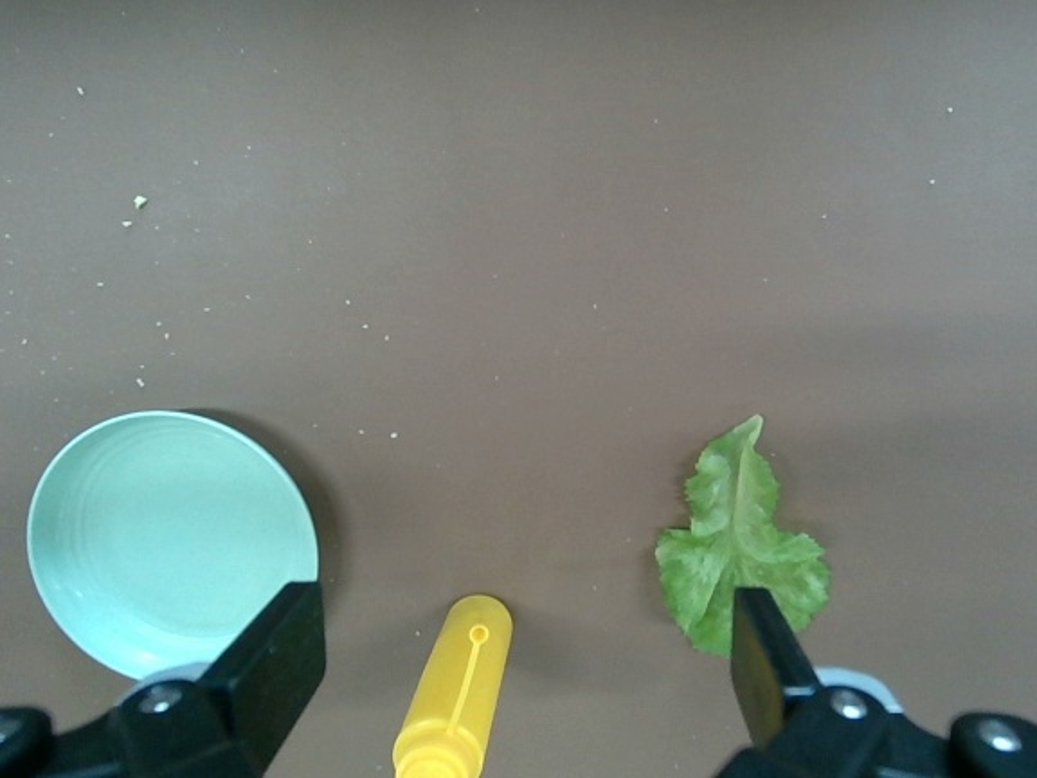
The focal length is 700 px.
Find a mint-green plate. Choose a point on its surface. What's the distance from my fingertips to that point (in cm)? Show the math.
Where the fingertips would meet: at (535, 602), depth ≈ 16.4 cm
Mint-green plate: at (170, 524), depth ≈ 48.4 cm
Forward = object depth − fingertip depth = 48.4 − 16.4 = 32.0 cm
Right of the fingertips ≈ -27.7 cm
Down from the fingertips ≈ 6.3 cm
Distance = √(forward² + right² + down²) = √(32.0² + (-27.7)² + 6.3²) = 42.8 cm
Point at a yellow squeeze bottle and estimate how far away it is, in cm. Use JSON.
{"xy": [441, 742], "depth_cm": 35.4}
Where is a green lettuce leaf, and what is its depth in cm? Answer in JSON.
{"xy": [730, 548], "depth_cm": 47.6}
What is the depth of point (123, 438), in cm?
46.6
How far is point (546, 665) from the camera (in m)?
0.503
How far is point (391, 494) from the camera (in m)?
0.486
